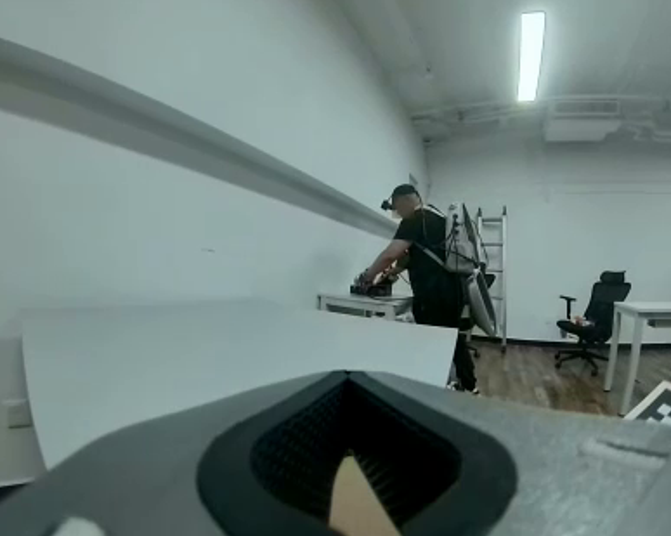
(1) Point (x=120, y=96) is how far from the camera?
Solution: Roughly 63 cm.
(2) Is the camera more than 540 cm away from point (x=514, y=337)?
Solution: No.
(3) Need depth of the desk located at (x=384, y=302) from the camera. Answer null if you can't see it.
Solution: Roughly 153 cm.
